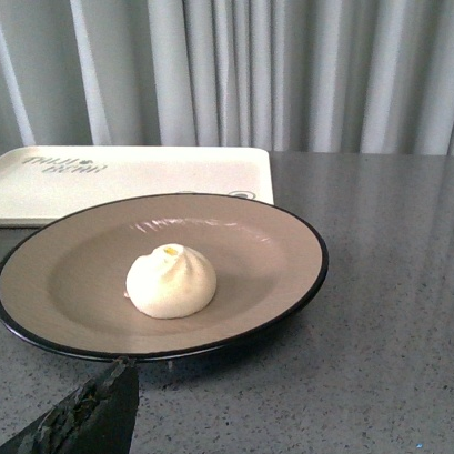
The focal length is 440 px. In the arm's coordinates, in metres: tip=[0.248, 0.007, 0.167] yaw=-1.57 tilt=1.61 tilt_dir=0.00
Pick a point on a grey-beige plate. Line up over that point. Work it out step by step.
Grey-beige plate: at (57, 294)
Spot straight below the gripper: below the picture
Gap right in the picture ≈ -0.151 m
Gap up in the picture ≈ 0.170 m
Picture right, in the arm's axes = (cos(yaw), sin(yaw)) = (cos(-1.57), sin(-1.57)) = (0.001, -1.000)
Picture up, in the arm's axes = (-sin(yaw), cos(yaw)) = (1.000, 0.001)
Move = gap right × picture right + gap up × picture up = -0.151 × (0.001, -1.000) + 0.170 × (1.000, 0.001) = (0.170, 0.151) m
New position = tip + move = (0.248, 0.007) + (0.170, 0.151) = (0.418, 0.158) m
Distance to move = √(0.170² + 0.151²) = 0.227 m
Lined up already (within 0.02 m)? 0.227 ≥ 0.02, so no
